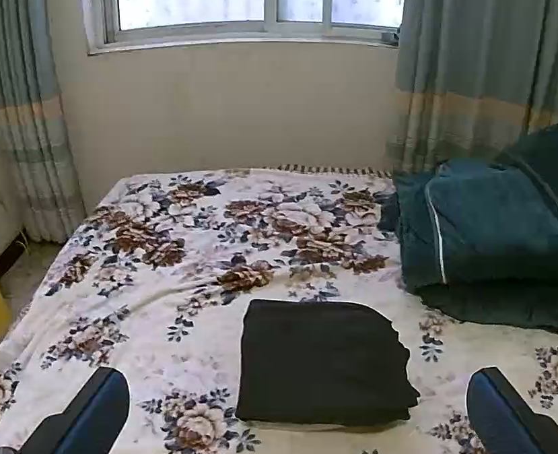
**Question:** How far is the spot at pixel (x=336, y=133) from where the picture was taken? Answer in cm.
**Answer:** 143.0 centimeters

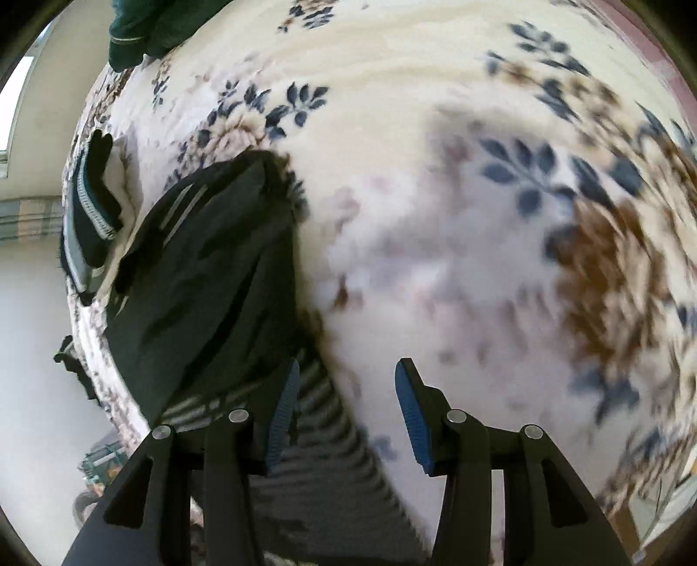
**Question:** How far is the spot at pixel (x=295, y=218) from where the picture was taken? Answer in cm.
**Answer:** 26.2 centimeters

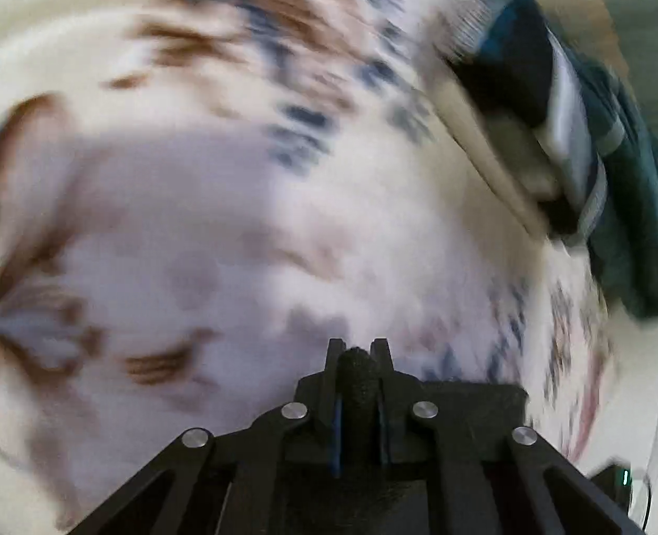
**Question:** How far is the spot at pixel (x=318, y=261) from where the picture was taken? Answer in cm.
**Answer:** 13.1 centimeters

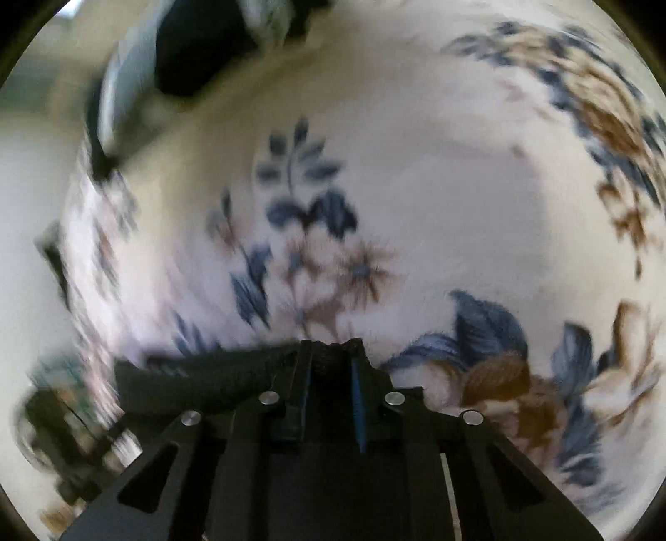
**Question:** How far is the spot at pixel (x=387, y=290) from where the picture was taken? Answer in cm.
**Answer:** 13.1 centimeters

